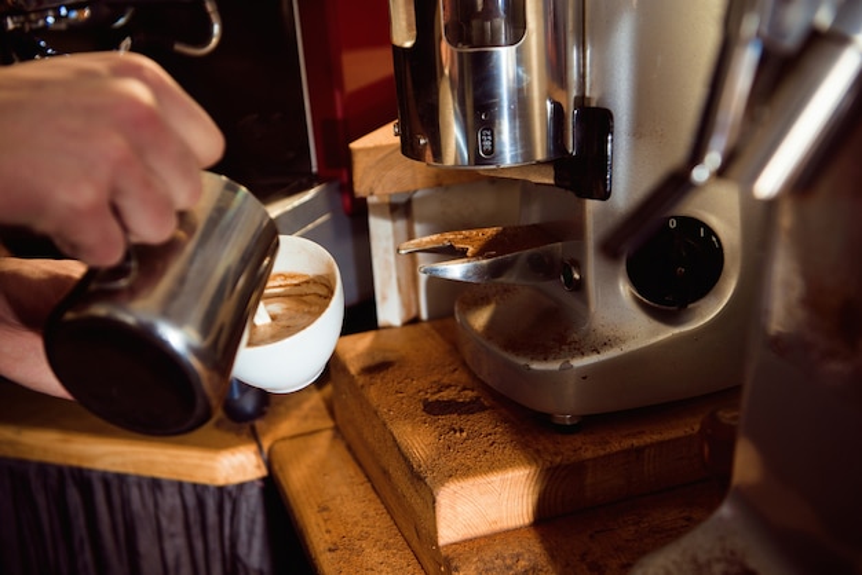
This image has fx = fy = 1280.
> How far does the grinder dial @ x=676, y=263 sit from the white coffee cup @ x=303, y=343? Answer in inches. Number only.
8.6
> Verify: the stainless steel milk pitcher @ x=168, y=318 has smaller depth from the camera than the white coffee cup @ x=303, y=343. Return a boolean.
True
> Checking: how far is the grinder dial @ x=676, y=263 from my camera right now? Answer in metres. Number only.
0.725
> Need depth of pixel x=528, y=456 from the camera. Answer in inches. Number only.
29.1
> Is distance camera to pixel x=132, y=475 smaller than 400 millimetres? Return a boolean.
False
